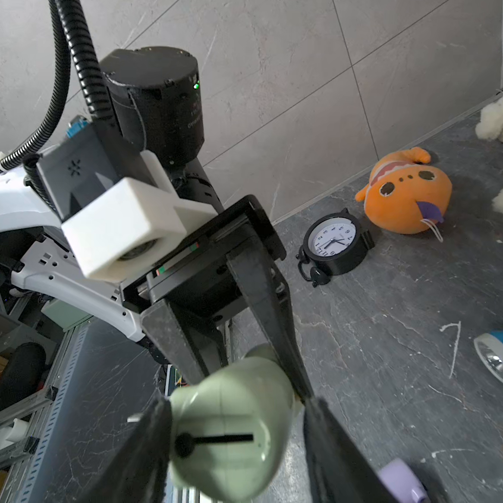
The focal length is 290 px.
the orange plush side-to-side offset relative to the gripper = 23.1 cm to the right
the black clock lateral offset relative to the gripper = 15.8 cm to the right
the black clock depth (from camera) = 49.9 cm
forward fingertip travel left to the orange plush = 34.0 cm
